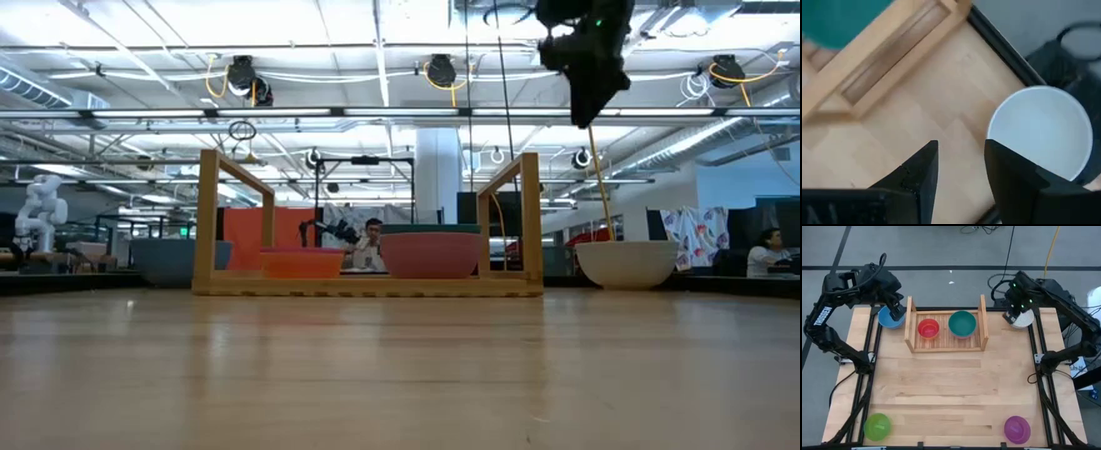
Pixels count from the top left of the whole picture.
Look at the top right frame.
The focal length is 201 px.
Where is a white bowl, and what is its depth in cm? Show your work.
Location: (1042, 134)
Edge pixels: (1002, 103), (1091, 149)
Apparent size = sqrt((1091 - 1002)**2 + (149 - 103)**2) = 100 px
Physical size ~ 14.2 cm
Depth = focal length * physical size / apparent size = 201 * 14.2 / 100 = 28.5 cm
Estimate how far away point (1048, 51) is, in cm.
63.6
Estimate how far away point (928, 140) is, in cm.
34.5
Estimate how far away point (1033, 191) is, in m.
0.059
